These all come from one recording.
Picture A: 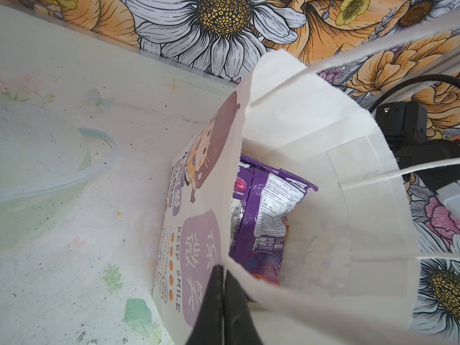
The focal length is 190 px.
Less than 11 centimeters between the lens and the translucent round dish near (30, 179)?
Nope
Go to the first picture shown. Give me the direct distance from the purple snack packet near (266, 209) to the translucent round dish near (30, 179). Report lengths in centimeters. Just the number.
31.5
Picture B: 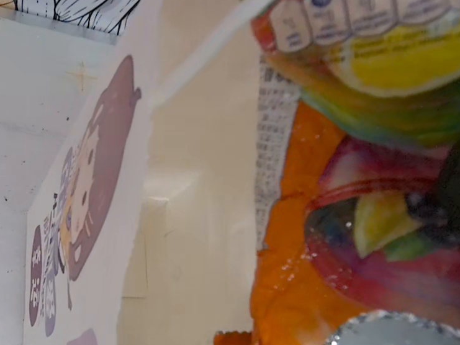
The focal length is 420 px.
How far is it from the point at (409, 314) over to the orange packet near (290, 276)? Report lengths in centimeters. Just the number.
2.8
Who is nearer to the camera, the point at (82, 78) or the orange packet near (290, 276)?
orange packet near (290, 276)
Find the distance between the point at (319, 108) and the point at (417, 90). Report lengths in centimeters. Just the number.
2.3
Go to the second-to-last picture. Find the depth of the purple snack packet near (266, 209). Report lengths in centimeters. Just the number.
19.4
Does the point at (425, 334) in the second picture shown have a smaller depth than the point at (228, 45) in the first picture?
Yep
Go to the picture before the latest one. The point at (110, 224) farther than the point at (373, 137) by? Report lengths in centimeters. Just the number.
10.0
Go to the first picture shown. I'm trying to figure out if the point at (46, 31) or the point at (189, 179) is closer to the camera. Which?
point at (189, 179)
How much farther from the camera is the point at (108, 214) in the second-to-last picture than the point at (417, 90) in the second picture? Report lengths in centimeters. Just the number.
18.1
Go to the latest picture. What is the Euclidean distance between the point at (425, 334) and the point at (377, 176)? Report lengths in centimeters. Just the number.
3.9
